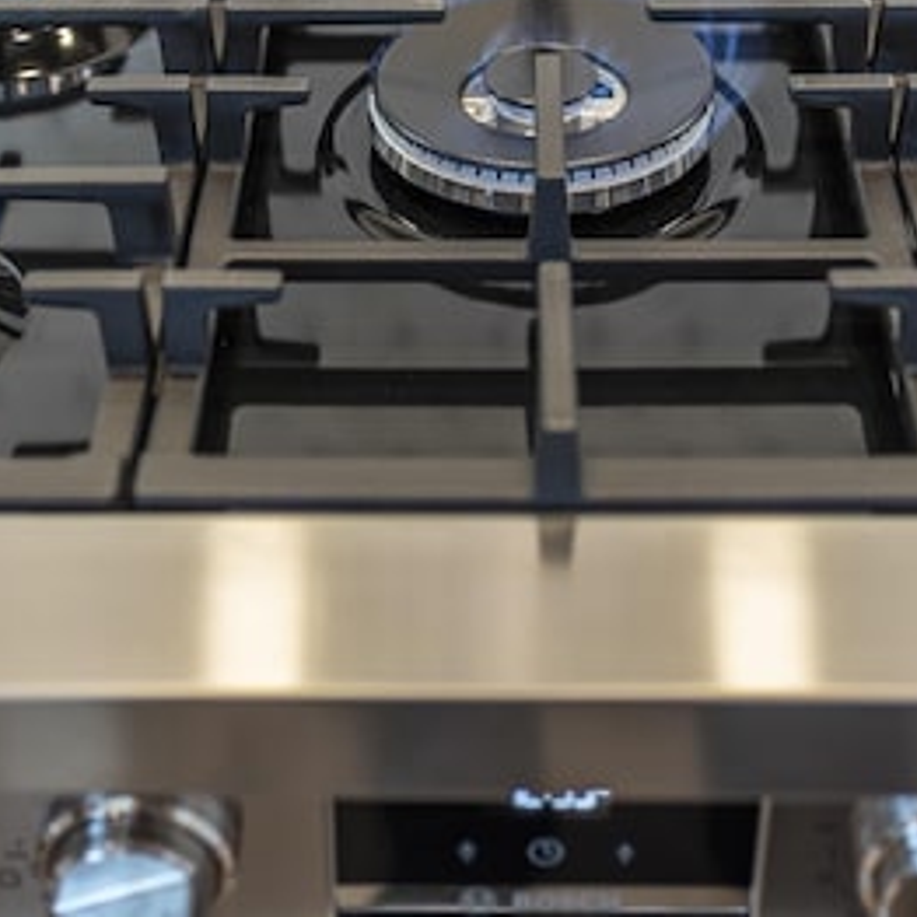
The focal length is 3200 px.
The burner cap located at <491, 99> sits 112.7 cm from the camera.
